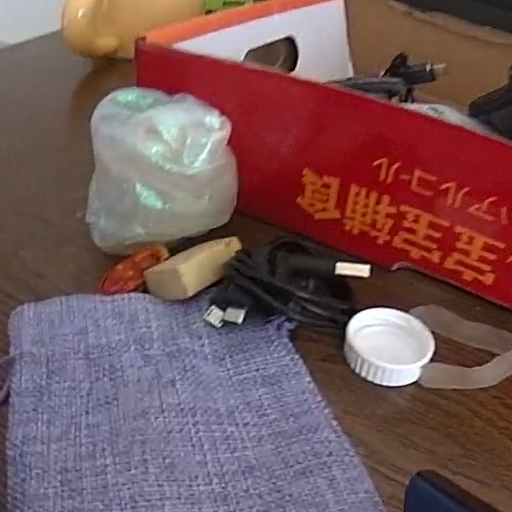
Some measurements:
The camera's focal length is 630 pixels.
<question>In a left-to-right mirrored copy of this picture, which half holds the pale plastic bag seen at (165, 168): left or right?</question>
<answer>right</answer>
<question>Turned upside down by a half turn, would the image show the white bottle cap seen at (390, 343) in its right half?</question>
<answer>no</answer>
